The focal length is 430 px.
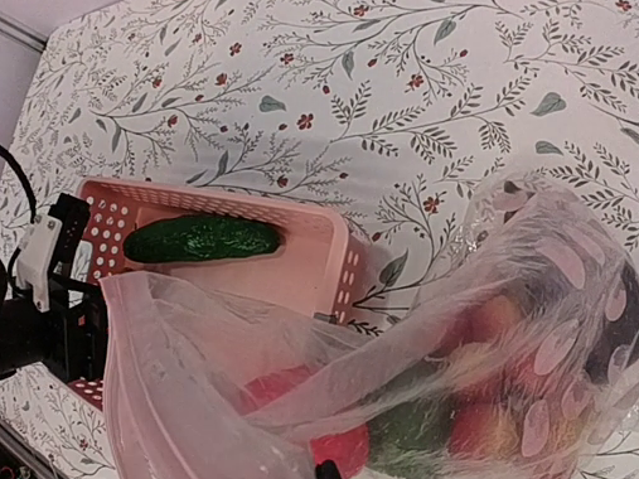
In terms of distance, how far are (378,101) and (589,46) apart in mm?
200

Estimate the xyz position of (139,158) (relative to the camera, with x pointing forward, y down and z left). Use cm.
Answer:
(47.2, -9.8, 21.2)

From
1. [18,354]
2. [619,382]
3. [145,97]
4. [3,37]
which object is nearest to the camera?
[619,382]

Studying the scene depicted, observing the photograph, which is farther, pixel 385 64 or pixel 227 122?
pixel 227 122

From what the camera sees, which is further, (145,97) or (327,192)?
(145,97)

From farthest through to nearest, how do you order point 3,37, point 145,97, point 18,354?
point 3,37 → point 145,97 → point 18,354

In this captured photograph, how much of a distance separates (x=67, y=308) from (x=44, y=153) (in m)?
0.405

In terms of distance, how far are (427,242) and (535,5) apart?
0.246 metres

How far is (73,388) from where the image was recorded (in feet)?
1.109

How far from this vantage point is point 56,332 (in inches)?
11.30

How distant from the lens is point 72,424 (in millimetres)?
449

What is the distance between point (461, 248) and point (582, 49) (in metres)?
0.210

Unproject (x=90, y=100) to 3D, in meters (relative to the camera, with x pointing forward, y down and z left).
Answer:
(0.545, -0.207, 0.333)

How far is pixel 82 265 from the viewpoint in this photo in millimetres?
474

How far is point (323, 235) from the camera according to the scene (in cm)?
35.4

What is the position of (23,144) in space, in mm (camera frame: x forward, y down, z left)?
(616, -172, 515)

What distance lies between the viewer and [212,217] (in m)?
0.375

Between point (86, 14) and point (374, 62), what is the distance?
0.578m

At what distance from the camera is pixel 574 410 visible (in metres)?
0.229

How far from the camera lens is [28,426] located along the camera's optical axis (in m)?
0.489

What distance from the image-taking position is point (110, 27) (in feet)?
1.870

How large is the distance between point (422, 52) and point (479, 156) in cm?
11.4

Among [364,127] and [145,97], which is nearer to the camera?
[364,127]
